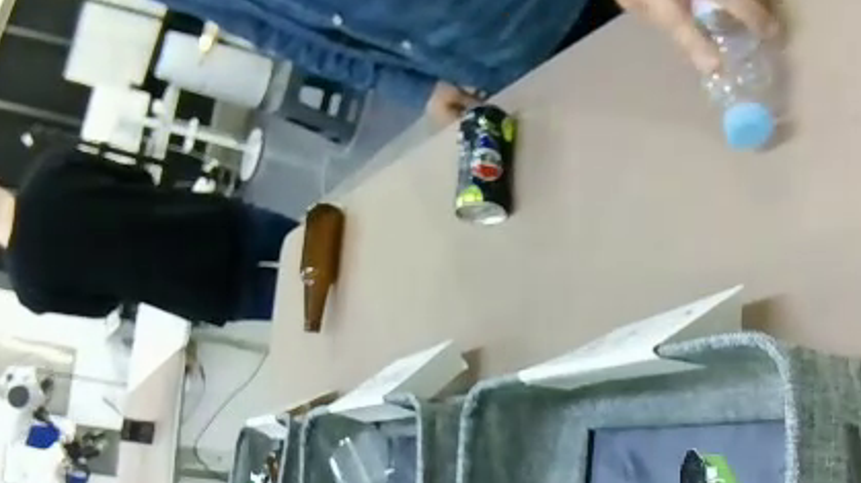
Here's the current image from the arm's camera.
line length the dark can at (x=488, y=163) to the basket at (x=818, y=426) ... 18.5 in.
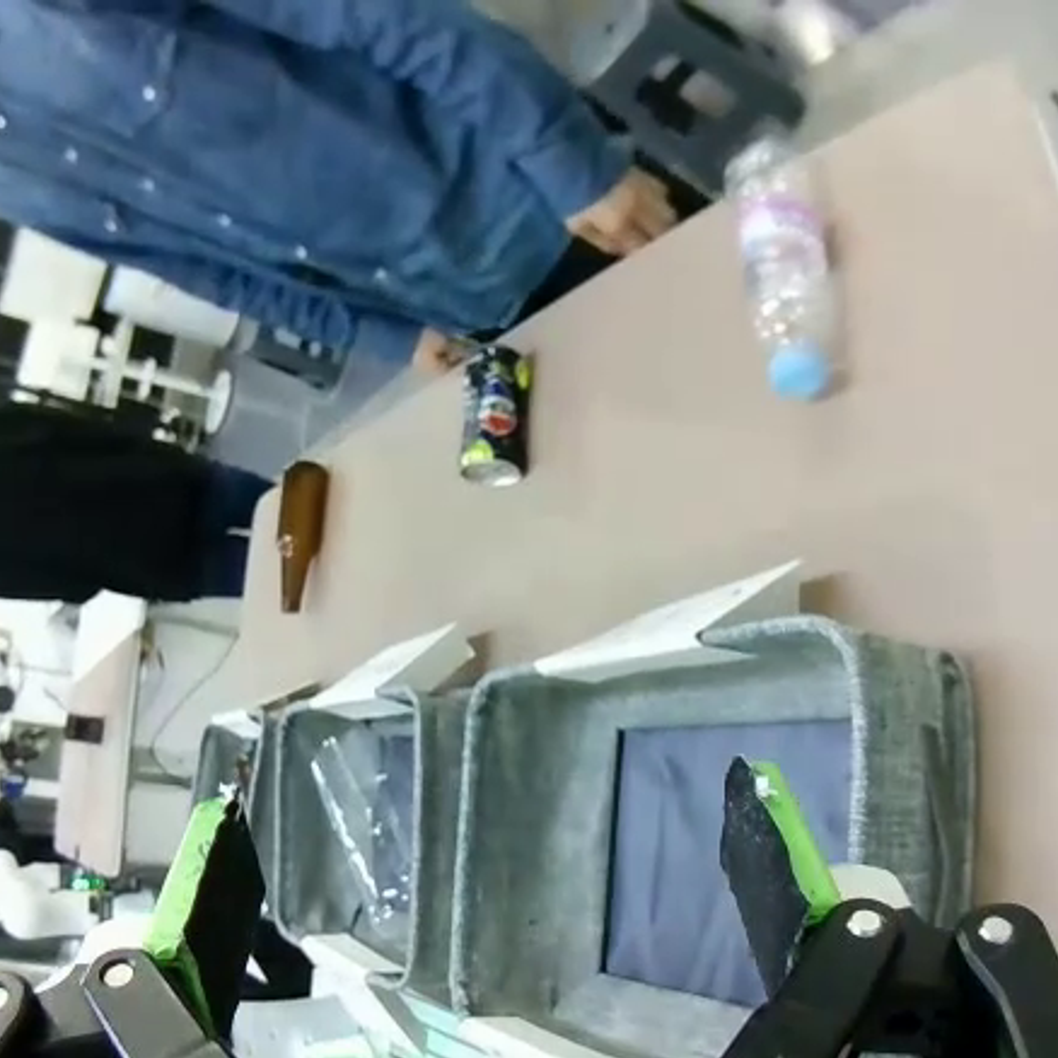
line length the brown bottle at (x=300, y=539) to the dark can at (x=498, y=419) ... 17.3 in.
